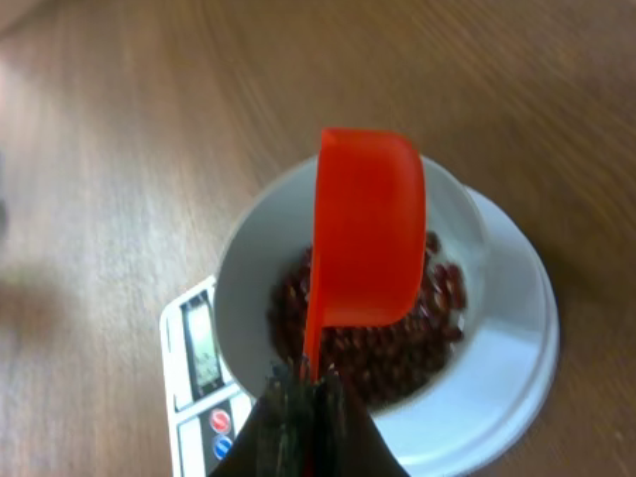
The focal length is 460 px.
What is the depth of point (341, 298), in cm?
10.4
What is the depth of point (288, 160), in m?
0.351
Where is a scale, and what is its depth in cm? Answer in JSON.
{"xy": [511, 354], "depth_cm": 18.8}
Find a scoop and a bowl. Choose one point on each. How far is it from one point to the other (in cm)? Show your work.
Scoop: at (370, 179), depth ≈ 10.6 cm
Bowl: at (270, 242), depth ≈ 22.7 cm
Gap in the image plane ≈ 4.1 cm
Depth gap = 22.7 - 10.6 = 12.1 cm
Distance = √(gap in the image plane² + depth gap²) = √(4.1² + 12.1²) = 12.8 cm
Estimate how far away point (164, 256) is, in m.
0.359
